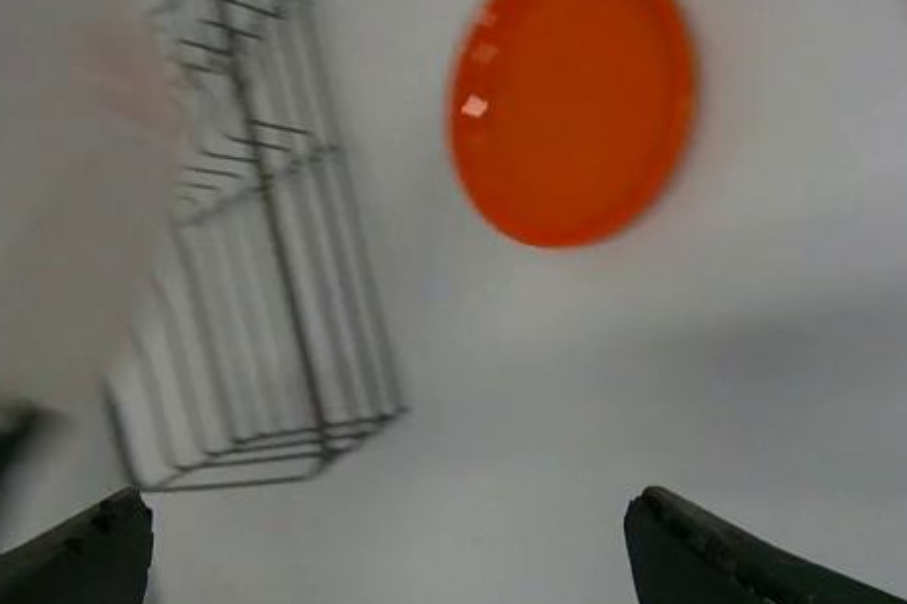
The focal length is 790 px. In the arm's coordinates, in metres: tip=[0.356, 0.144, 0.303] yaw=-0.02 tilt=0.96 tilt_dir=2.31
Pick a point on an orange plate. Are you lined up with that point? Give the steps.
Orange plate: pixel (571, 98)
Going straight down, the gripper lands at: (847, 331)
Gap right in the picture ≈ -0.142 m
Gap up in the picture ≈ 0.115 m
Picture right, in the arm's axes = (cos(yaw), sin(yaw)) = (cos(-0.02), sin(-0.02)) = (1.000, -0.020)
Picture up, in the arm's axes = (-sin(yaw), cos(yaw)) = (0.020, 1.000)
Move = gap right * picture right + gap up * picture up = -0.142 * (1.000, -0.020) + 0.115 * (0.020, 1.000) = (-0.140, 0.118) m
New position = tip + move = (0.356, 0.144) + (-0.140, 0.118) = (0.216, 0.262) m
Distance to move = sqrt((-0.140)^2 + 0.118^2) = 0.183 m
Lined up (within 0.02 m)? 0.183 >= 0.02, so no
